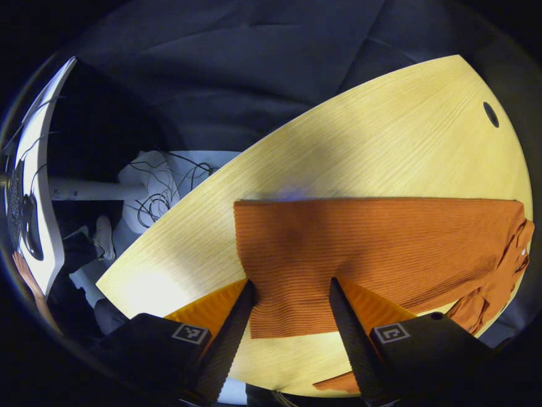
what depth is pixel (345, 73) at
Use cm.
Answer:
47.2 centimeters
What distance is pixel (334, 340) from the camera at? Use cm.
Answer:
14.7 centimeters
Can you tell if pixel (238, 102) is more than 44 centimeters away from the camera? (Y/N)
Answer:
Y
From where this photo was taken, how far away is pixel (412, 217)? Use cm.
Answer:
13.4 centimeters
